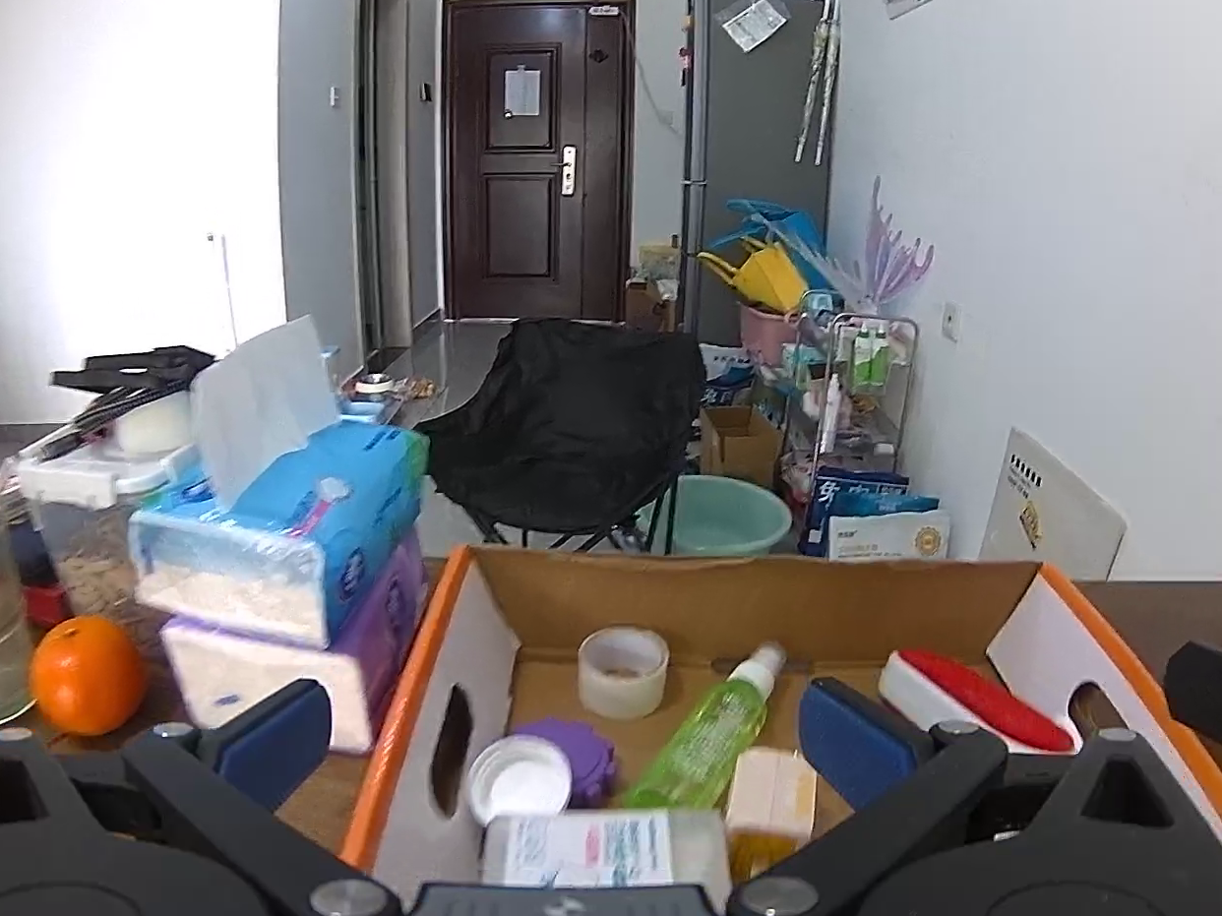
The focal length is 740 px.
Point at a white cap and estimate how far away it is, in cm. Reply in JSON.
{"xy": [520, 782], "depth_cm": 27.4}
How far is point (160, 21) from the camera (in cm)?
194.2
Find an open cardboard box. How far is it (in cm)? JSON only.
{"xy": [767, 595], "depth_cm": 36.9}
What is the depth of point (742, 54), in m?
2.357
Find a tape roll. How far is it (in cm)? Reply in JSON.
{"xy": [622, 669], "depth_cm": 37.3}
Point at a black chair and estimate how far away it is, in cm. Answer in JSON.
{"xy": [571, 428], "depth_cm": 161.0}
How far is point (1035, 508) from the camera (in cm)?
117.0
